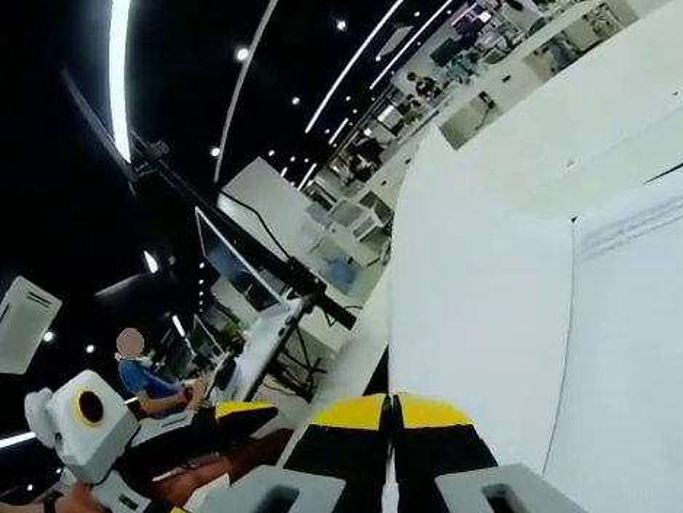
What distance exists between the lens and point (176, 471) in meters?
0.181

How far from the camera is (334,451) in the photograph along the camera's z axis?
0.228ft

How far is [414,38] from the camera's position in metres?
4.878

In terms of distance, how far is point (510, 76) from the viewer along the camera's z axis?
163.5 centimetres

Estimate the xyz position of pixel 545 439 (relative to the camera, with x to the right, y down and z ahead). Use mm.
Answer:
(121, 114, 134)

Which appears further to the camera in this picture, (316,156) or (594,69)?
(316,156)

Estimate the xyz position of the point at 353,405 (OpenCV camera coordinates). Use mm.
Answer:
(3, 50, 96)

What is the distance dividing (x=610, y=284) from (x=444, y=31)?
657.2 centimetres

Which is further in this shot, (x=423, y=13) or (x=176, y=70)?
(x=423, y=13)

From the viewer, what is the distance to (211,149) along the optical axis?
12.808 feet

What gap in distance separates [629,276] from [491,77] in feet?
8.150

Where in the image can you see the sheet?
(475, 292)

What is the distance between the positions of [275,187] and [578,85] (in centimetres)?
471.4

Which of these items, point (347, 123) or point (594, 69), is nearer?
point (594, 69)

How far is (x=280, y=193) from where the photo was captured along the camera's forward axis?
4803mm

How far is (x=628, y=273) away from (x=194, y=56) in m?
3.457

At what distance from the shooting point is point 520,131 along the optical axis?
580 millimetres

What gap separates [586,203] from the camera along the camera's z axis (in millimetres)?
252
